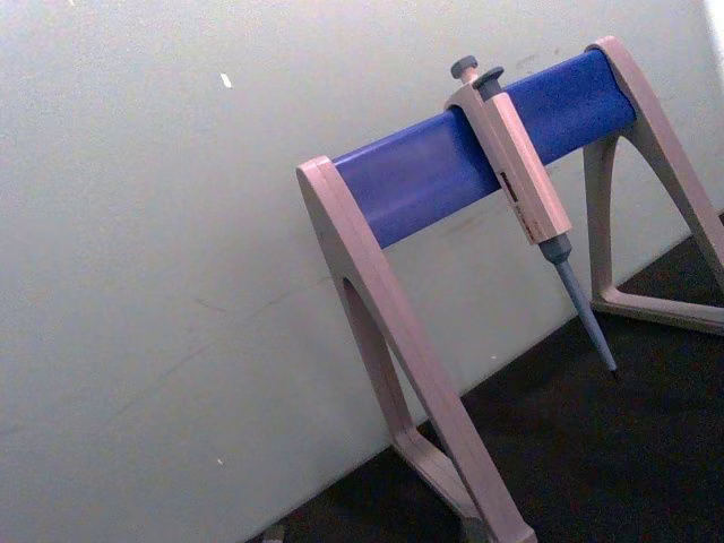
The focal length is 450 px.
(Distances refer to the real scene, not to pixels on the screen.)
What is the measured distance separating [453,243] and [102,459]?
34.9cm

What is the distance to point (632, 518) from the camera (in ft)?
0.675

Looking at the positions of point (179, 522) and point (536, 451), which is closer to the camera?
point (536, 451)

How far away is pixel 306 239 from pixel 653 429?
273 millimetres

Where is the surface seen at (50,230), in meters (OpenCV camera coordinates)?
(-0.226, -0.025, 0.318)

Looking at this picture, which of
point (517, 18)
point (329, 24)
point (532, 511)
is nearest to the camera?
point (532, 511)

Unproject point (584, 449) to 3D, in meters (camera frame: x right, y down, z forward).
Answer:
(0.124, 0.104, 0.248)

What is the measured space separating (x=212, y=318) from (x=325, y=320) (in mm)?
95

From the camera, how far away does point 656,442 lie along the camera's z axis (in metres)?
0.233

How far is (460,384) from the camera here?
43.7 cm

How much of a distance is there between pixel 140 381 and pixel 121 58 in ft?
0.801

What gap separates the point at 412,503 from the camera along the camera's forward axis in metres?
0.295

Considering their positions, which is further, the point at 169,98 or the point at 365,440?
the point at 365,440

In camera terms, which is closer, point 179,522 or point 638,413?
point 638,413

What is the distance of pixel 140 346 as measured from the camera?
1.145ft

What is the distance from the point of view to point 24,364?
0.324 m

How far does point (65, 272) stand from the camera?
1.064ft

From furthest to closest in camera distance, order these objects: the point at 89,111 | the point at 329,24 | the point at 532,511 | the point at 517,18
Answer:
the point at 517,18 > the point at 329,24 > the point at 89,111 > the point at 532,511

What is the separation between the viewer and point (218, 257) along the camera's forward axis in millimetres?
359

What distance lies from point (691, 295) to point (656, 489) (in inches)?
6.98

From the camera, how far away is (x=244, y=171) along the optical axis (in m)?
0.356

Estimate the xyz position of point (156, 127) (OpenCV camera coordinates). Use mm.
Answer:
(-155, -103, 331)

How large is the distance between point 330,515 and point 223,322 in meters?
0.168
